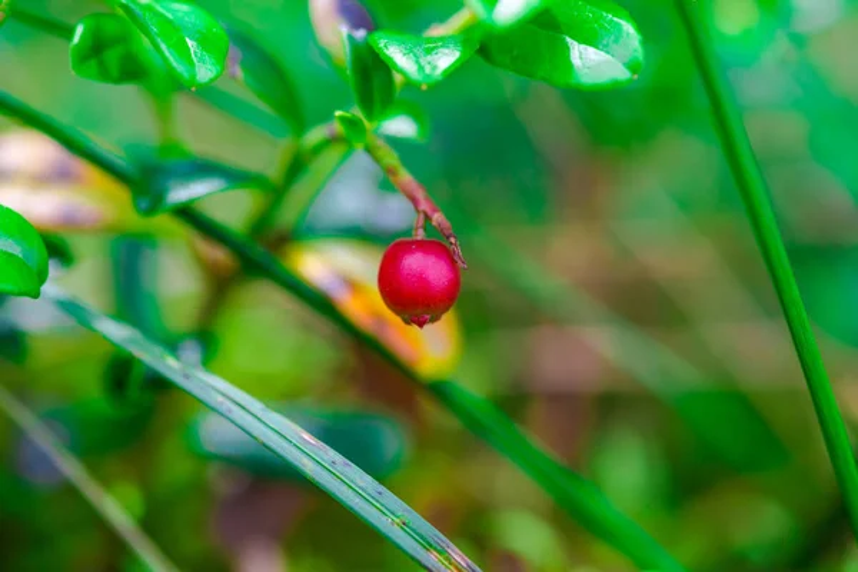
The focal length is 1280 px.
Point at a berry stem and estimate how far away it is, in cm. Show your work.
Location: (413, 193)
Endpoints: (369, 133), (466, 266)
Size in the image = √((466 − 369)² + (266 − 133)²) = 165 px
True size ≈ 1.4 cm
Depth = focal length × true size / size in the image = 1280 × 1.4 / 165 = 10.9 cm
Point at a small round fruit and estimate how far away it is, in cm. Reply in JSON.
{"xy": [419, 280], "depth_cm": 10.6}
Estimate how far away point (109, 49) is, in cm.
10.8
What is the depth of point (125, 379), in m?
0.128
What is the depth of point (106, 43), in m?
0.108
